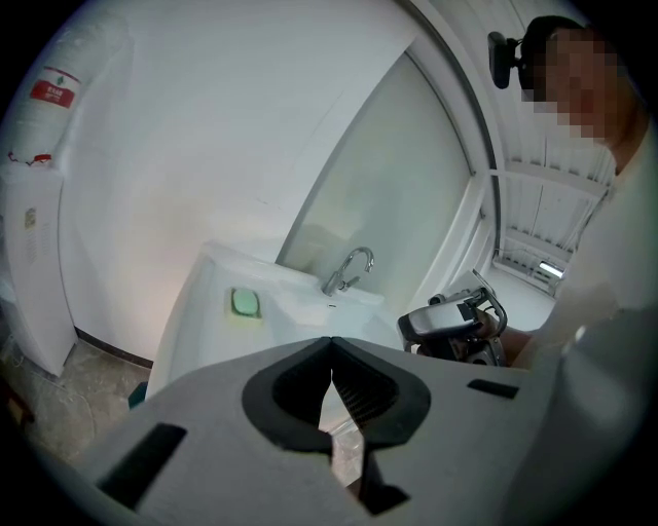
[INFO] the surface at x=430, y=191 ↔ the surface at x=231, y=147 distance: 50 in.
[INFO] farther from lens, the surface at x=410, y=150 or the surface at x=430, y=191: The surface at x=430, y=191.
[INFO] range to the surface at x=338, y=335: 25 in.
[INFO] measured depth of the surface at x=231, y=147: 14 in.
[INFO] the surface at x=435, y=179 camera range: 39 in.
